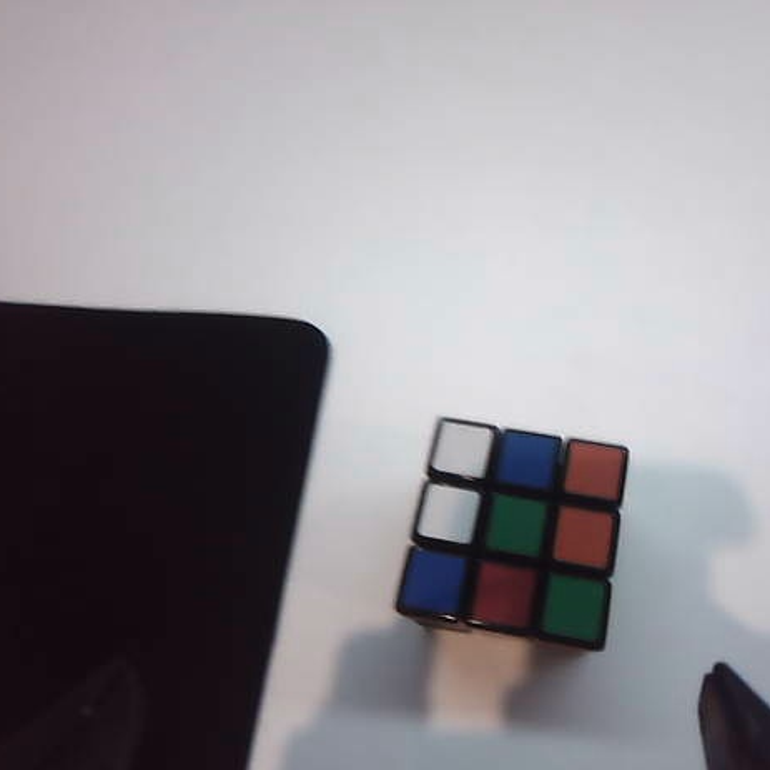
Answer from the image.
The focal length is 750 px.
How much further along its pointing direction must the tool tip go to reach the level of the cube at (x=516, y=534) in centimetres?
Roughly 9.5 centimeters ahead of the tips.

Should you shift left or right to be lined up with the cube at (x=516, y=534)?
right

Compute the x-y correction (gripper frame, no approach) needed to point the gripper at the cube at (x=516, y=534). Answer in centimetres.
Move 1.3 centimeters to the right and 5.9 centimeters down.

